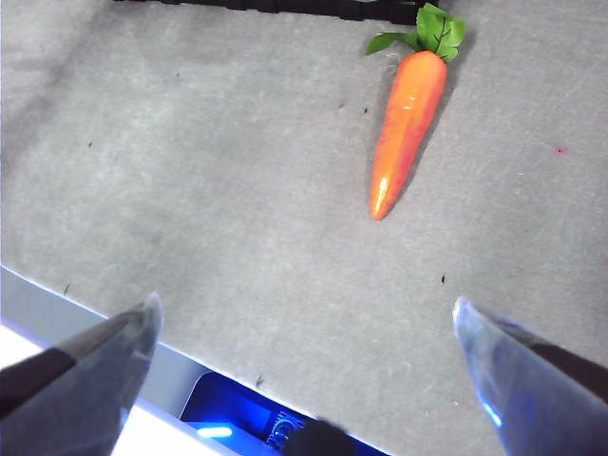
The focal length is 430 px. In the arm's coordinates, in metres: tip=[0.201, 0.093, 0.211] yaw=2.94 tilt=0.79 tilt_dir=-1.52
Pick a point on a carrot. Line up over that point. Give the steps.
Carrot: pixel (419, 85)
Where the gripper would land: (376, 364)
Offset right in the image ≈ 0.050 m
Offset up in the image ≈ 0.207 m
Image right, in the arm's axes = (cos(yaw), sin(yaw)) = (cos(2.94), sin(2.94)) = (-0.980, 0.200)
Image up, in the arm's axes = (-sin(yaw), cos(yaw)) = (-0.200, -0.980)
Move = offset right × image right + offset up × image up = 0.050 × (-0.980, 0.200) + 0.207 × (-0.200, -0.980) = (-0.090, -0.193) m
Goal = tip + move = (0.201, 0.093) + (-0.090, -0.193) = (0.111, -0.100) m
Distance to move = √((-0.090)² + (-0.193)²) = 0.213 m
Lined up before moving (within 0.02 m)? 0.213 ≥ 0.02, so no
